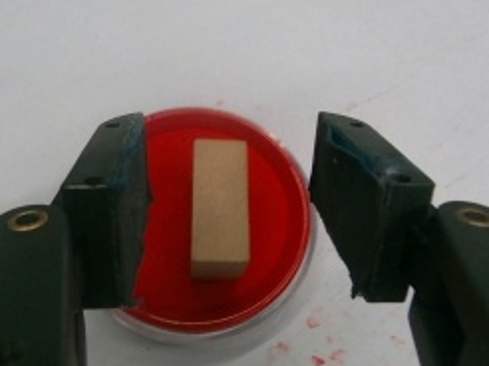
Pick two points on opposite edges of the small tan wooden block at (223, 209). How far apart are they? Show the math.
Real span ≈ 1.5 cm
Endpoints: (191, 209), (247, 209)
Apparent span = 247 - 191 = 56 px
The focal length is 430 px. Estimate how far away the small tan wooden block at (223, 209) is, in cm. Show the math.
Depth = focal length · real span / apparent span = 430 · 1.5 / 56 = 11.5 cm
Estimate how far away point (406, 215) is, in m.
0.08
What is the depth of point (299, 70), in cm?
18.4
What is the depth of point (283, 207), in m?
0.14
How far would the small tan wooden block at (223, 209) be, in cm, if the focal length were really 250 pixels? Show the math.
Depth = focal length · real span / apparent span = 250 · 1.5 / 56 = 6.7 cm
